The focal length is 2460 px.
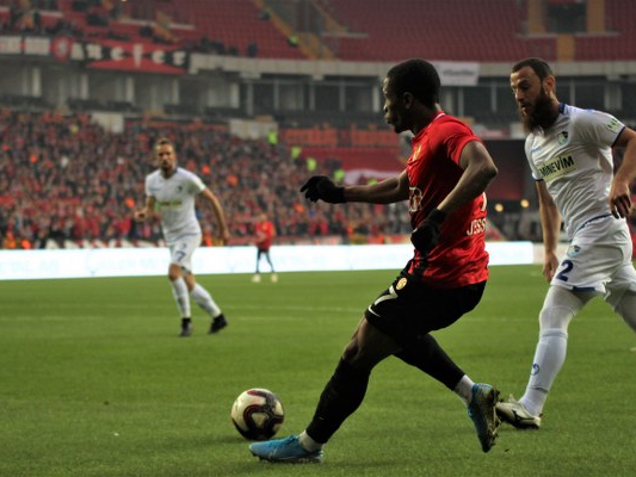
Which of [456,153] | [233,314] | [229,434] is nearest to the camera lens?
[456,153]

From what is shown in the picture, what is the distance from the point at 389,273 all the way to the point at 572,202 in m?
61.3

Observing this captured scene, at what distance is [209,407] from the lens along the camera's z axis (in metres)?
18.1

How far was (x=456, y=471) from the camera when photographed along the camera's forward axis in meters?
12.4

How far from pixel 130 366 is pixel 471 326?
10.9 metres

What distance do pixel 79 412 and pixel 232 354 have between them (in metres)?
9.08

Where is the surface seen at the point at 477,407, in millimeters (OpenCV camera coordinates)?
(832, 879, 12801)

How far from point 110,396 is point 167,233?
1391 centimetres

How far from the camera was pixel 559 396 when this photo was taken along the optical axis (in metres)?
18.7

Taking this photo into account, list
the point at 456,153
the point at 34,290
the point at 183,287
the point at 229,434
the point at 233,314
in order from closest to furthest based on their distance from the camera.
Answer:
the point at 456,153
the point at 229,434
the point at 183,287
the point at 233,314
the point at 34,290

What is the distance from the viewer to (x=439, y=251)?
12300 millimetres

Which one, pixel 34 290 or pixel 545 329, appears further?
pixel 34 290

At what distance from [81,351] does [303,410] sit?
34.9 ft

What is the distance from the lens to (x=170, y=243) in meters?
33.2

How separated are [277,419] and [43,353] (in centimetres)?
1277

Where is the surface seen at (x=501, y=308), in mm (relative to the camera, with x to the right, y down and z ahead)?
(3148, 1196, 42142)

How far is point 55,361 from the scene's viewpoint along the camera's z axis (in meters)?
25.4

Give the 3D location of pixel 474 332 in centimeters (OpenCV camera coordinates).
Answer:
(206, 123, 3242)

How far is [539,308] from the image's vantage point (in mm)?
41707

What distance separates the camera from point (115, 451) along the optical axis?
14.0 m

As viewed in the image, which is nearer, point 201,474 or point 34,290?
point 201,474

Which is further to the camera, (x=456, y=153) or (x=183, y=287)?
(x=183, y=287)

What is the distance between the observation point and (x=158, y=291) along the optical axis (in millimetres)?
55545
